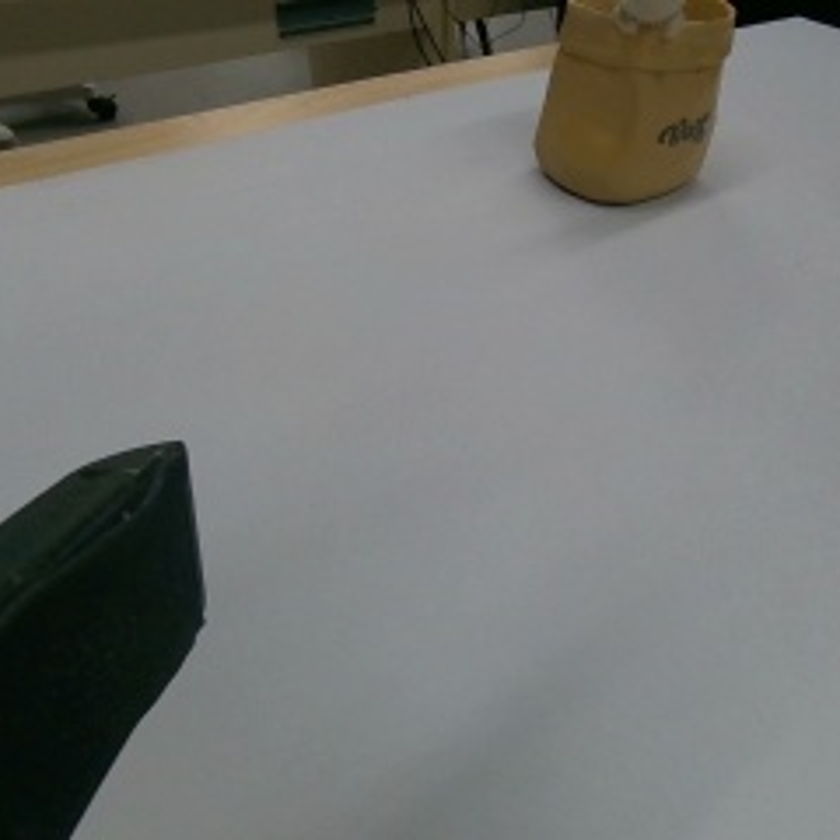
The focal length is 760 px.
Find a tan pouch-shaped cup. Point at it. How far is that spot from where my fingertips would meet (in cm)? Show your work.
Where the fingertips would meet: at (551, 470), depth ≈ 11.4 cm
Tan pouch-shaped cup: at (638, 75), depth ≈ 31.2 cm
Forward = object depth - fingertip depth = 31.2 - 11.4 = 19.8 cm
Right of the fingertips ≈ 5.3 cm
Down from the fingertips ≈ -15.0 cm
Straight-line distance = sqrt(forward^2 + right^2 + down^2) = sqrt(19.8^2 + 5.3^2 + (-15.0)^2) = 25.4 cm
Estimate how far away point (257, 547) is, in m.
0.194
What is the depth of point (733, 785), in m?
0.154
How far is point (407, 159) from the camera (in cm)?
38.1
